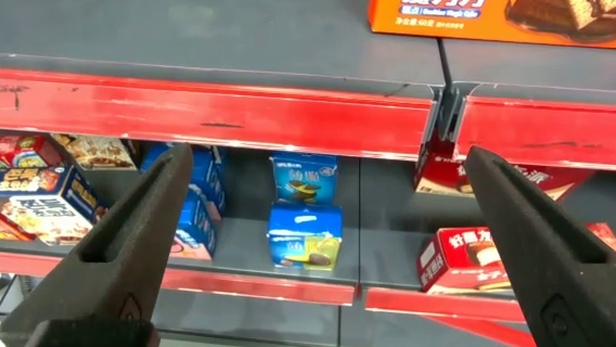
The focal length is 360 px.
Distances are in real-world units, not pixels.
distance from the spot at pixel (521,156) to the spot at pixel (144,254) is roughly 22 cm
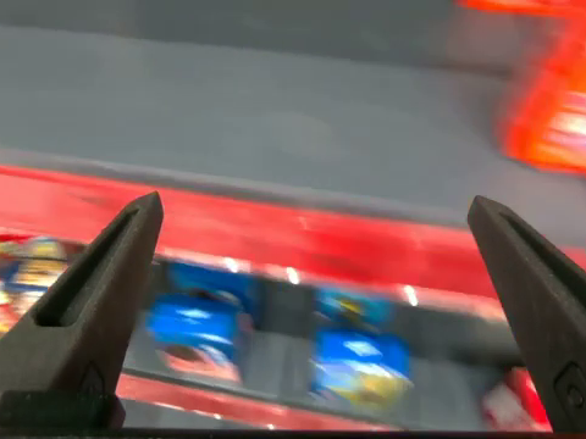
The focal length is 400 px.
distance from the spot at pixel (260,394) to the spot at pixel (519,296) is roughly 47 cm
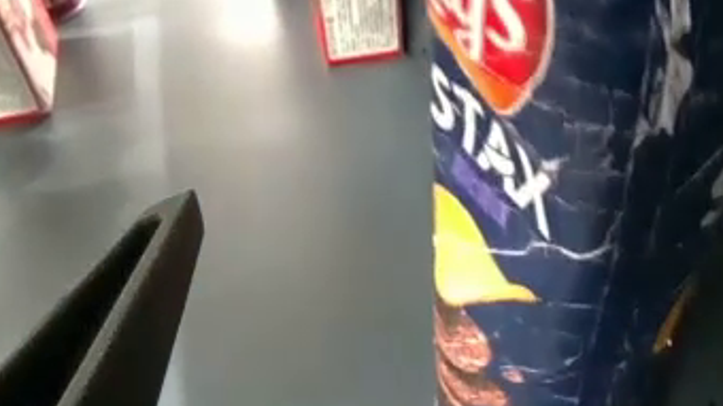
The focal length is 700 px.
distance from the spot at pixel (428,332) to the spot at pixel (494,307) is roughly 14 cm
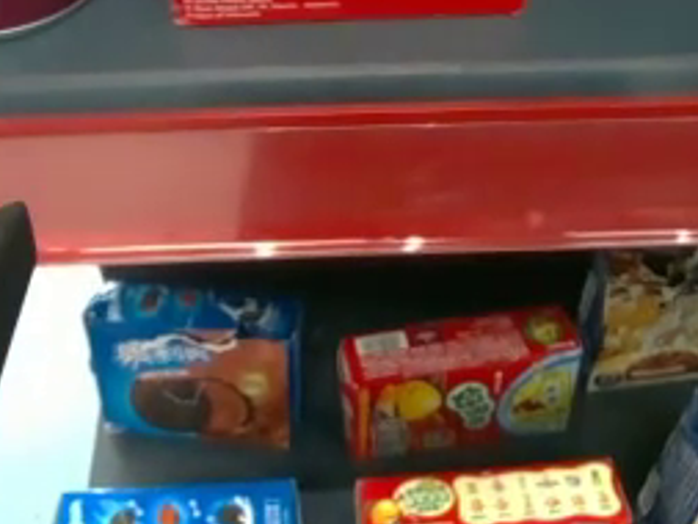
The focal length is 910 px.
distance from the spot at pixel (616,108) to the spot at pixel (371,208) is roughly 7 cm
